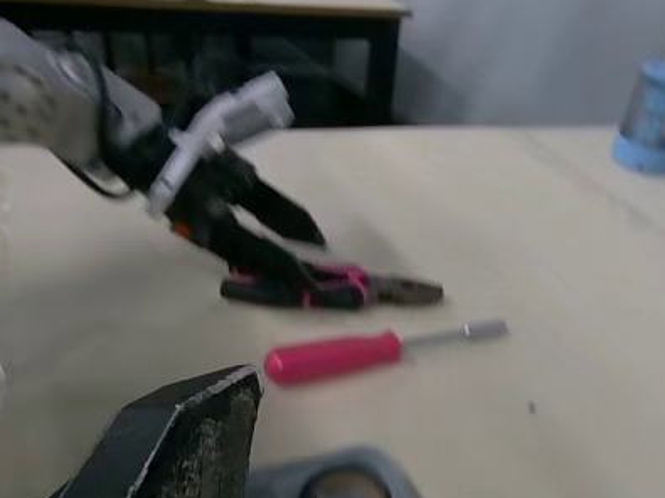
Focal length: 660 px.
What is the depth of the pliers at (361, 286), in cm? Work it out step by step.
True size ≈ 15.0 cm
Edges: (223, 281), (441, 289)
Apparent size = √((441 − 223)² + (289 − 281)²) = 218 px
Distance = focal length × true size / apparent size = 660 × 15.0 / 218 = 45.4 cm
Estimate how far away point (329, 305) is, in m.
0.45
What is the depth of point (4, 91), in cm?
34.6
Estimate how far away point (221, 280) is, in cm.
46.4
